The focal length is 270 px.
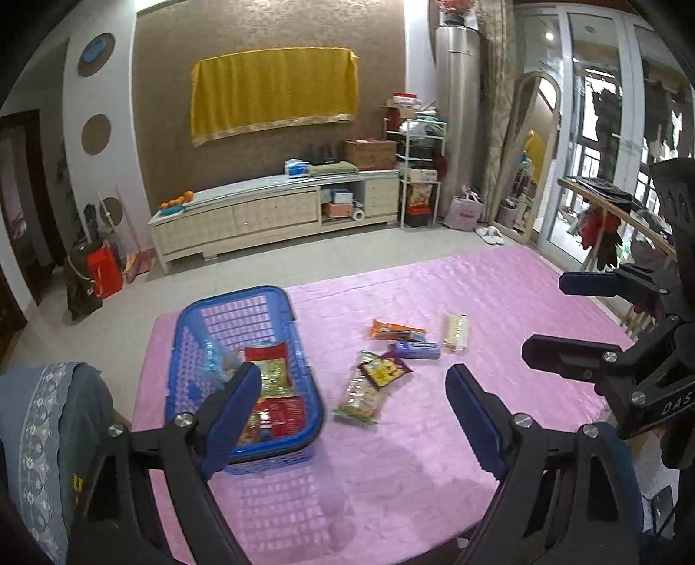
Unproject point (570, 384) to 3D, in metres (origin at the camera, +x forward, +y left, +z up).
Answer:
(0.369, -0.431, -0.183)

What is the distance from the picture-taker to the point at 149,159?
1.31 meters

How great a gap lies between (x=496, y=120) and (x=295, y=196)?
65.73 inches

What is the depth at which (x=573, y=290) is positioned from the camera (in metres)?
0.16

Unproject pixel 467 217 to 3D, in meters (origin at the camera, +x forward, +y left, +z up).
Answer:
(1.892, -0.897, 0.580)

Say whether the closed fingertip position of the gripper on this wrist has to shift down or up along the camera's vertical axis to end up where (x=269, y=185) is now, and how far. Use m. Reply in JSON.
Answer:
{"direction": "up", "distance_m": 0.690}

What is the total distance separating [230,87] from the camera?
1210 mm

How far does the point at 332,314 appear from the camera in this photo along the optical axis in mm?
552

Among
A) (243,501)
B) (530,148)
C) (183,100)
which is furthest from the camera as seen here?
(530,148)

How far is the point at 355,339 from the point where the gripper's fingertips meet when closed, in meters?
0.37

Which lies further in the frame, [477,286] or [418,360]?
[477,286]

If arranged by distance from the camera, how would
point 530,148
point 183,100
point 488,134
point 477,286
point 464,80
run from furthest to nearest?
point 530,148 → point 488,134 → point 464,80 → point 183,100 → point 477,286

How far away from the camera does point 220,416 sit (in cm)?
7.4

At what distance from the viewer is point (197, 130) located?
1.29 metres

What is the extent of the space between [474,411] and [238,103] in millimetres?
1928

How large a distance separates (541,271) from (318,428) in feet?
2.65

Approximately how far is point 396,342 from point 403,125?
165.4 cm

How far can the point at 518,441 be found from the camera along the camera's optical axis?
6.1 centimetres

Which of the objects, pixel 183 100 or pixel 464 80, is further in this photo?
pixel 464 80

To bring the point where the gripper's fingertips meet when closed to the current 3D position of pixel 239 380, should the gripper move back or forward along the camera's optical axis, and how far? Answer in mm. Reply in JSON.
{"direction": "back", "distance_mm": 35}

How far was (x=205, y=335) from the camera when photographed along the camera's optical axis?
391 millimetres

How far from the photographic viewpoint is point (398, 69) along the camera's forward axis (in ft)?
5.08

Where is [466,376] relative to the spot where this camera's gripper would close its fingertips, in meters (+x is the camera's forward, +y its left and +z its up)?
(-0.032, -0.047, 0.000)

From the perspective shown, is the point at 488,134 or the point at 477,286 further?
the point at 488,134

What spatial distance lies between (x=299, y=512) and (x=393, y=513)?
119 millimetres

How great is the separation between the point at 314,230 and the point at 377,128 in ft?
3.23

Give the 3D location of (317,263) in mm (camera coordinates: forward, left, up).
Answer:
(1557, 206, 168)
